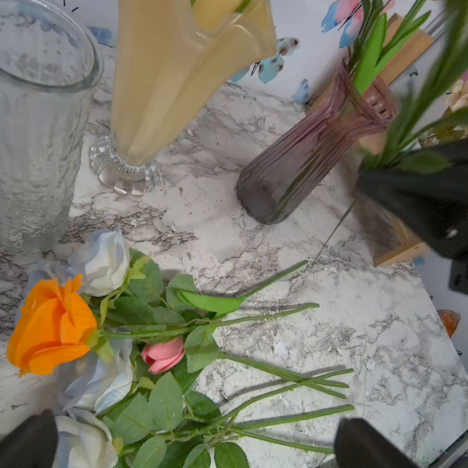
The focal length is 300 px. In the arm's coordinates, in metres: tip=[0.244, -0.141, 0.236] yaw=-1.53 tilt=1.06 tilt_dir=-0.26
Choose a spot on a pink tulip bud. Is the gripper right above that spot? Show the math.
Pink tulip bud: at (162, 356)
Going straight down, the gripper lands at: (94, 437)
Error right in the picture ≈ 0.047 m
Error up in the picture ≈ 0.056 m
Picture right, in the arm's axes = (cos(yaw), sin(yaw)) = (cos(-1.53), sin(-1.53)) = (0.041, -0.999)
Picture up, in the arm's axes = (-sin(yaw), cos(yaw)) = (0.999, 0.041)
Move = error right * picture right + error up * picture up = 0.047 * (0.041, -0.999) + 0.056 * (0.999, 0.041) = (0.058, -0.045) m
Target = tip + move = (0.244, -0.141) + (0.058, -0.045) = (0.302, -0.186) m
Distance to move = sqrt(0.058^2 + (-0.045)^2) = 0.073 m
Lined up (within 0.02 m)? 0.073 >= 0.02, so no
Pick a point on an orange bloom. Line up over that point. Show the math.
Orange bloom: at (57, 324)
Going straight down, the gripper lands at: (94, 437)
Error right in the picture ≈ -0.042 m
Error up in the picture ≈ 0.054 m
Picture right, in the arm's axes = (cos(yaw), sin(yaw)) = (cos(-1.53), sin(-1.53)) = (0.041, -0.999)
Picture up, in the arm's axes = (-sin(yaw), cos(yaw)) = (0.999, 0.041)
Move = error right * picture right + error up * picture up = -0.042 * (0.041, -0.999) + 0.054 * (0.999, 0.041) = (0.052, 0.044) m
Target = tip + move = (0.244, -0.141) + (0.052, 0.044) = (0.296, -0.097) m
Distance to move = sqrt(0.052^2 + 0.044^2) = 0.068 m
Lined up already (within 0.02 m)? 0.068 >= 0.02, so no
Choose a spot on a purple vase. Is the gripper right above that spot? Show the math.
Purple vase: at (285, 172)
Going straight down, the gripper lands at: (94, 437)
Error right in the picture ≈ 0.195 m
Error up in the picture ≈ 0.285 m
Picture right, in the arm's axes = (cos(yaw), sin(yaw)) = (cos(-1.53), sin(-1.53)) = (0.041, -0.999)
Picture up, in the arm's axes = (-sin(yaw), cos(yaw)) = (0.999, 0.041)
Move = error right * picture right + error up * picture up = 0.195 * (0.041, -0.999) + 0.285 * (0.999, 0.041) = (0.293, -0.183) m
Target = tip + move = (0.244, -0.141) + (0.293, -0.183) = (0.537, -0.324) m
Distance to move = sqrt(0.293^2 + (-0.183)^2) = 0.345 m
Lined up (within 0.02 m)? 0.345 >= 0.02, so no
